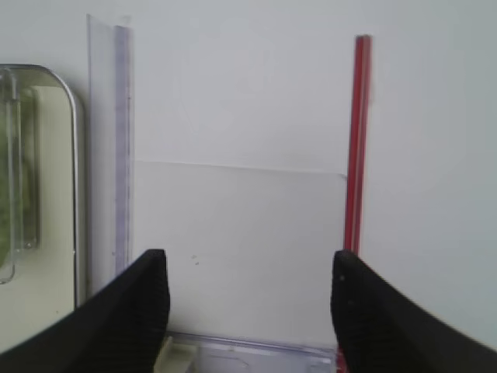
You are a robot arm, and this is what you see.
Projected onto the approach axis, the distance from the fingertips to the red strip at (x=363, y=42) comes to 161 millimeters.
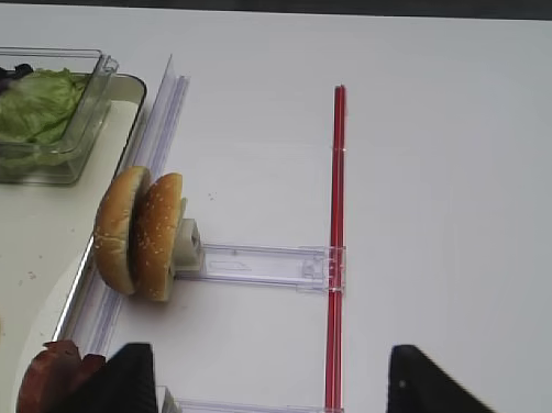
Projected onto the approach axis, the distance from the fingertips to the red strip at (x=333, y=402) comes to 183 millimeters.
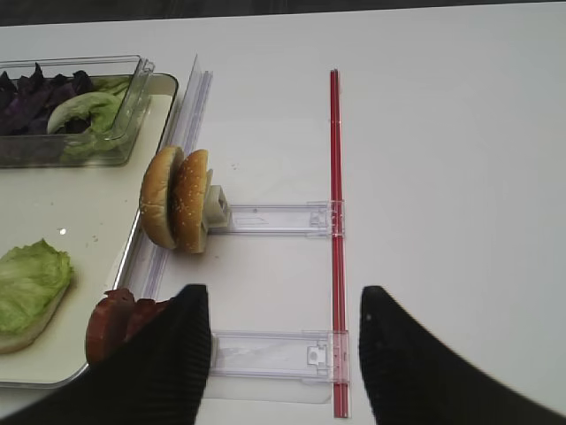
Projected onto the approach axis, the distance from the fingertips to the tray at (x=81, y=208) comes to 305 millimeters.
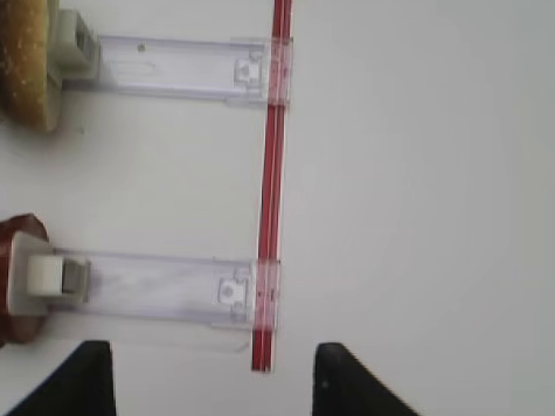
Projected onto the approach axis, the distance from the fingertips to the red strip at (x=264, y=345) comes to 159 millimeters.
